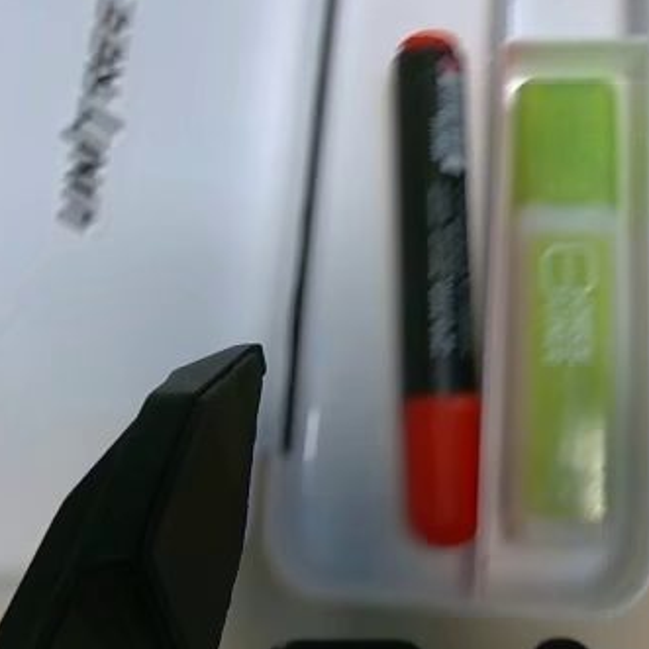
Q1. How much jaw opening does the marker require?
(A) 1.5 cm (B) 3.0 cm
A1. (A)

